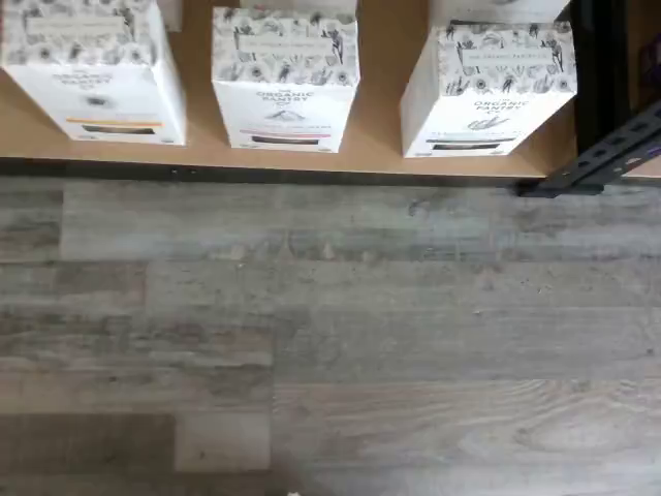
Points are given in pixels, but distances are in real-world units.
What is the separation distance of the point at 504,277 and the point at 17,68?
0.561 m

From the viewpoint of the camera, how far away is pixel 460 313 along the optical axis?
0.754 metres

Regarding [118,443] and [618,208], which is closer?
[118,443]

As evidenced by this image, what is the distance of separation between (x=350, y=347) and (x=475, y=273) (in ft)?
0.589

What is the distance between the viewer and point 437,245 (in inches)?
30.14

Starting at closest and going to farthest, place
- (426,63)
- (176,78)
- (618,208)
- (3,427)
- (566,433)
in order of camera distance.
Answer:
1. (426,63)
2. (176,78)
3. (3,427)
4. (566,433)
5. (618,208)

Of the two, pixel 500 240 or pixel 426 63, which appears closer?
pixel 426 63

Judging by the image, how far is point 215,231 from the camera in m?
0.745

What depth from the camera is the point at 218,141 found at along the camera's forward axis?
691 millimetres

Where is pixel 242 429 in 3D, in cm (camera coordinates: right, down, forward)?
(-11.1, 19.3, 71.0)

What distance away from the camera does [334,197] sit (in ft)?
2.510

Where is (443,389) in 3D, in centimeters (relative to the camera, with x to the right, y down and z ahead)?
(12.3, 15.3, 73.7)

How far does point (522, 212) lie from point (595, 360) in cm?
20.0

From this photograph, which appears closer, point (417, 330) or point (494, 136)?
point (494, 136)

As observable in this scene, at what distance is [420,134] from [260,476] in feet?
1.358

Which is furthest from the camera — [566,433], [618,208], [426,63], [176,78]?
[618,208]

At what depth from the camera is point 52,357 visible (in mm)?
707

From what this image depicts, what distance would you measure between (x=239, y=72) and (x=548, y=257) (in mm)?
457

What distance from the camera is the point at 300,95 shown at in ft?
1.763

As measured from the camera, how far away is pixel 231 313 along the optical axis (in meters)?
0.730

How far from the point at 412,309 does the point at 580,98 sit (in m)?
0.307

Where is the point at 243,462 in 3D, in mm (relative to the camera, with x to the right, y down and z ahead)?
(-108, 228, 705)

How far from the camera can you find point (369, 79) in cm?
71.6
